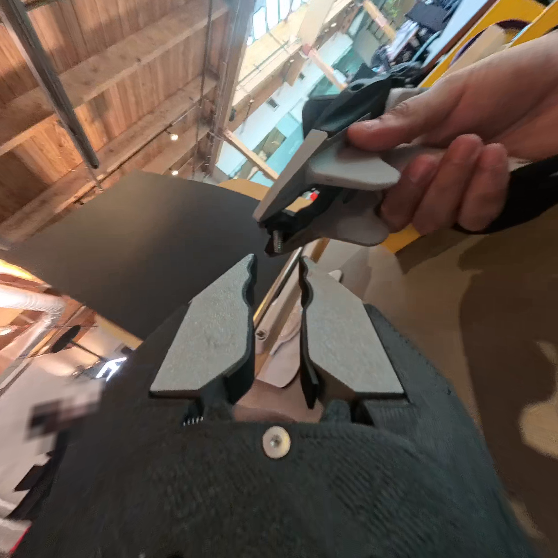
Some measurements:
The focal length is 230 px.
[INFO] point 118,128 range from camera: 3.734 metres
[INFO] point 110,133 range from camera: 3.630 metres
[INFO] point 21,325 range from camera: 4.123 metres
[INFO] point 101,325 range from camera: 0.289 metres
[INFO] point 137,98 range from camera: 3.637 metres
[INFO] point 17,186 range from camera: 2.924 metres
